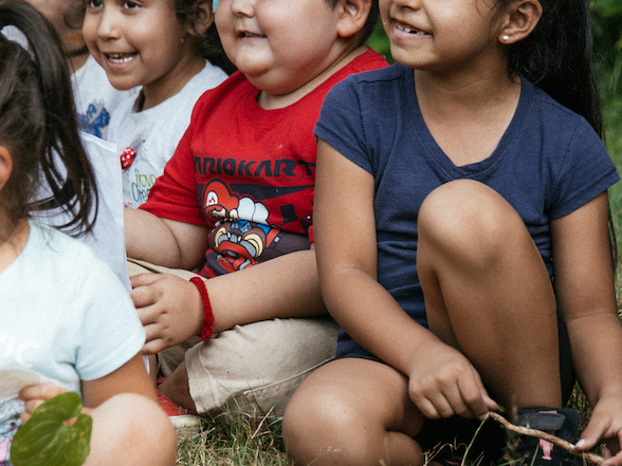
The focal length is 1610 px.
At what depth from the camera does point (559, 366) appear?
2.80m

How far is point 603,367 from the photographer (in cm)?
277

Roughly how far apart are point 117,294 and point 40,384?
0.61 feet

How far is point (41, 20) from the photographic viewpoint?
8.68 ft

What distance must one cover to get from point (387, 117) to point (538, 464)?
2.28 ft

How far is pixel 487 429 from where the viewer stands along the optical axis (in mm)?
2875

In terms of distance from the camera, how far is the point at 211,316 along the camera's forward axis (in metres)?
3.11

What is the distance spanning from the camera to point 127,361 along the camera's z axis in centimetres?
245

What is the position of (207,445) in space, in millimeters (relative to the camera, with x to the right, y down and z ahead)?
(-193, 403, 3076)

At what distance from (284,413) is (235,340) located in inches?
7.8

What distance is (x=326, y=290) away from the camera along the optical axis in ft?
9.47

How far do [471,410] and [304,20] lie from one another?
95cm

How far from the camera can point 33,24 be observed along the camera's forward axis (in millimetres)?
2632

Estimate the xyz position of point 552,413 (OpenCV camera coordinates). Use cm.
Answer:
(41, 31, 271)

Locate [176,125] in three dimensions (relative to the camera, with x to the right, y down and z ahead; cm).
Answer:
(-30, -24, 370)

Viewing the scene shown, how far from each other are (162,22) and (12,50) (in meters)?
1.24

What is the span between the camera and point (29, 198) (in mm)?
2530
